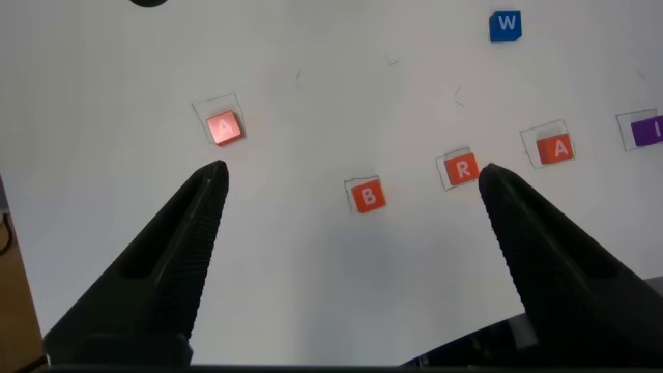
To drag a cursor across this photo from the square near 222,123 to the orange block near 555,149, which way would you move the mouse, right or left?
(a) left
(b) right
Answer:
b
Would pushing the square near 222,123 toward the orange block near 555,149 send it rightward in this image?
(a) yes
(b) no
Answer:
a
